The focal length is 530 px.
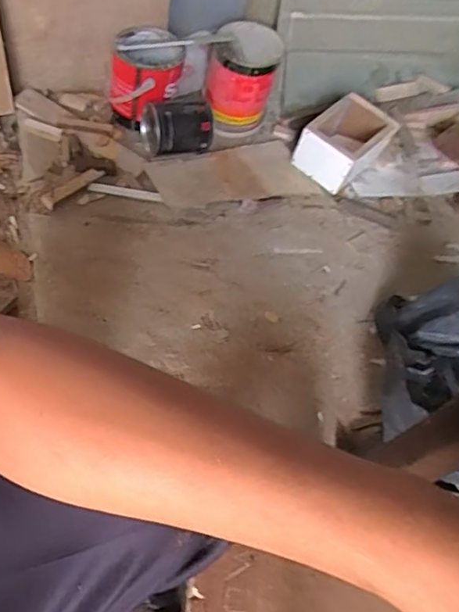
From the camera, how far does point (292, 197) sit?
1.137 m

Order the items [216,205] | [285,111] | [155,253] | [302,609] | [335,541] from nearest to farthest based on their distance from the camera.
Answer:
[335,541] < [302,609] < [155,253] < [216,205] < [285,111]

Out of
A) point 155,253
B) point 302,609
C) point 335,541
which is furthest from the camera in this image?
point 155,253

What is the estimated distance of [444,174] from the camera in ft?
4.184

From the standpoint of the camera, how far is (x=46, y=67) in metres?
1.104

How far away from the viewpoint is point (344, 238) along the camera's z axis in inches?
44.01

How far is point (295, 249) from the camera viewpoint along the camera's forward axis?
3.507 ft

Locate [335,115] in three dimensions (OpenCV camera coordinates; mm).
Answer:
(207, -397, 1156)

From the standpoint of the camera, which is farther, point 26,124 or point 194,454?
point 26,124

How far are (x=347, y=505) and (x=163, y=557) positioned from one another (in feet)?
0.410

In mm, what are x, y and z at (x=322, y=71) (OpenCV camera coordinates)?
(199, -539, 1271)

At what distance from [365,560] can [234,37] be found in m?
1.142

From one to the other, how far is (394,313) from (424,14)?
2.564ft

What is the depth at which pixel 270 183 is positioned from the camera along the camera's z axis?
1.130m

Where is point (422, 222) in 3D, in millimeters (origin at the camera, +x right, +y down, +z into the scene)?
(384, -175, 1190)

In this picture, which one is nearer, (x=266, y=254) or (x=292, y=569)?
(x=292, y=569)

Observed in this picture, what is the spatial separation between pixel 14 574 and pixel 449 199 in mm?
1186

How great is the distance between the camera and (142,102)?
1.091 meters

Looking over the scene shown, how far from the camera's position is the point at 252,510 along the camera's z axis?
0.213 meters

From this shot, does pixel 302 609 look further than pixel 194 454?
Yes

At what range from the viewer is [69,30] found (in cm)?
107.9

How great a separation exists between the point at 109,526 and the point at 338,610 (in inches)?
13.89

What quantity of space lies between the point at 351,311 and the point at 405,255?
20.0 centimetres
